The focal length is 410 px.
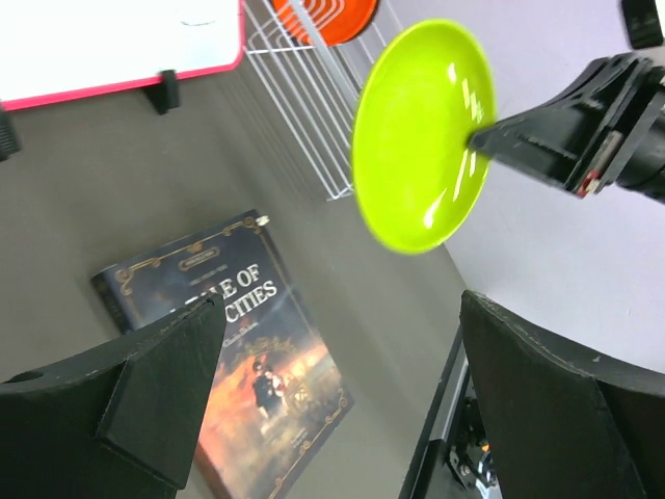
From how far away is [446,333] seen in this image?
0.661m

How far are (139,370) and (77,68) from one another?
10.76 inches

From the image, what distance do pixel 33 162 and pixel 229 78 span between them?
0.240 metres

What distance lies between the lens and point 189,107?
0.390m

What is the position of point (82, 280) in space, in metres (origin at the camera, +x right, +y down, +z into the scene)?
(-0.169, 0.020, 0.266)

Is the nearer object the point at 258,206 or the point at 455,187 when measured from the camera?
the point at 455,187

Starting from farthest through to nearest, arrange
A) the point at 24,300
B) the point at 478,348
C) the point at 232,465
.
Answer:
the point at 232,465
the point at 24,300
the point at 478,348

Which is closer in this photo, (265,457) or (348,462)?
(265,457)

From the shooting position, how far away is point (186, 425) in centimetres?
11.4

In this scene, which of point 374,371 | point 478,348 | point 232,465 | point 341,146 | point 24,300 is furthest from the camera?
point 341,146

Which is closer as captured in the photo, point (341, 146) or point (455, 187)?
point (455, 187)

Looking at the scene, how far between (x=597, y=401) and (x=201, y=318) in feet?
0.341

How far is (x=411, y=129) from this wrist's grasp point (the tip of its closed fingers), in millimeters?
177

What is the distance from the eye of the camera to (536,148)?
0.308 metres

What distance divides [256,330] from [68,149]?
0.193m

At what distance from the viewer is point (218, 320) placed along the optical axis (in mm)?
144

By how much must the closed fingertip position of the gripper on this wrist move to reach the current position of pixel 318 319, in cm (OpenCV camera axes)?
(-2.1, 5.5, 28.2)

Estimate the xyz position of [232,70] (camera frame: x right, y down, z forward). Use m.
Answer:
(-0.120, -0.204, 0.457)

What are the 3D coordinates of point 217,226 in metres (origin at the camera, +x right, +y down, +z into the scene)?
(-0.100, -0.020, 0.339)

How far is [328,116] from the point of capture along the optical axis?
0.591 meters

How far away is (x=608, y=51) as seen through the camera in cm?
60.4

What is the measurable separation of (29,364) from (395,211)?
241mm

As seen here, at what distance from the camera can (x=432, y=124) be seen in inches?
11.64

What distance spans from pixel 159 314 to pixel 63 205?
0.321 feet

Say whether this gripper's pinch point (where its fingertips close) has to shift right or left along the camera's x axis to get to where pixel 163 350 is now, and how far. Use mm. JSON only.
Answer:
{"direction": "left", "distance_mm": 44}

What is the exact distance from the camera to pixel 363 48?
0.754 m

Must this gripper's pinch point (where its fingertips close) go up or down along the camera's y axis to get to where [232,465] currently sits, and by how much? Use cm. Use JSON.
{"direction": "down", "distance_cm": 13.2}
